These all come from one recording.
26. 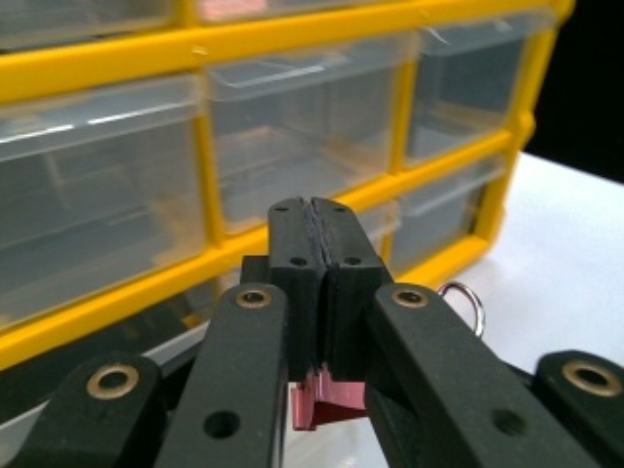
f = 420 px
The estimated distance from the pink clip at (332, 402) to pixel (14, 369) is 14.7 cm.
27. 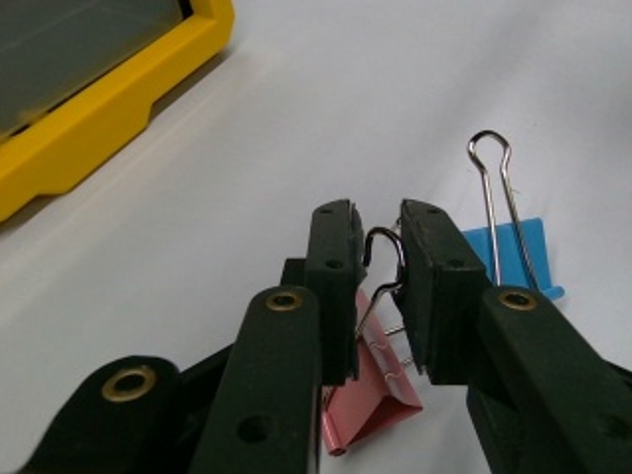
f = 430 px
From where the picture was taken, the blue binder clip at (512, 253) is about 12.7 cm away.
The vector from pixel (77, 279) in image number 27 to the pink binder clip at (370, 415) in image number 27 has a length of 12.4 cm.
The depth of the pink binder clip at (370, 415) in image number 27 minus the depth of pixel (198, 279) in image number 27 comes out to -6.1 cm.
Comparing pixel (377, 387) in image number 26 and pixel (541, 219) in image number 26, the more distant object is pixel (541, 219) in image number 26.
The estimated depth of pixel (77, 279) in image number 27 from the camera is 16.6 cm.
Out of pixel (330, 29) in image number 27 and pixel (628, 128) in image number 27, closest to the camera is pixel (628, 128) in image number 27.
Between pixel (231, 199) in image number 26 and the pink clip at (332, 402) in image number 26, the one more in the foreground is the pink clip at (332, 402) in image number 26.
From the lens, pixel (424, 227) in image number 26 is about 32.2 cm away.
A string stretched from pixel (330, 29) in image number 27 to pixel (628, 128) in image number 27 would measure 16.9 cm.
